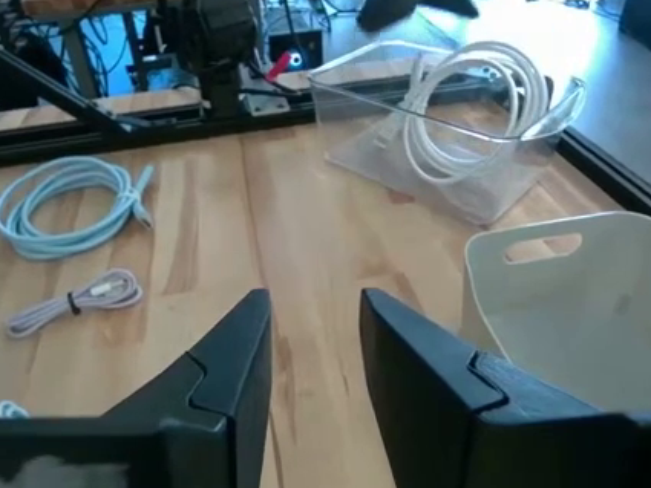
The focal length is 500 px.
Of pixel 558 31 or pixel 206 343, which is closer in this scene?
pixel 206 343

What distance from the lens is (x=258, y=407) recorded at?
0.079 metres

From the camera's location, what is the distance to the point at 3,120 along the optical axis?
685 millimetres

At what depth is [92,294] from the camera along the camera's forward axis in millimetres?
403

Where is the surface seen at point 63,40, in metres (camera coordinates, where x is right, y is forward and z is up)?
(-0.864, 1.553, 0.673)

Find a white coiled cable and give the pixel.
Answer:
(475, 95)

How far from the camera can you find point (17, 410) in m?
0.322

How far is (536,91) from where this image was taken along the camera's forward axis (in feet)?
1.546

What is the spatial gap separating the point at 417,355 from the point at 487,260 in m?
0.291

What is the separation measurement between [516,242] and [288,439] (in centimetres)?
20.2

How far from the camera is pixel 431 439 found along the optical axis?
0.079 m

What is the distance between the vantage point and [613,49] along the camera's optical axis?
9.960 ft

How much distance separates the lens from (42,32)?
1.523 metres

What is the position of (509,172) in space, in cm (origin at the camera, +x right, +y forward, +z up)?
(16.6, 47.0, 6.6)

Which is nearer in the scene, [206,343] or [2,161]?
[206,343]

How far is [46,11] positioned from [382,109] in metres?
1.431

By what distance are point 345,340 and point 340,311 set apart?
30 mm

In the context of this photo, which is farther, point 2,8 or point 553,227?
point 2,8
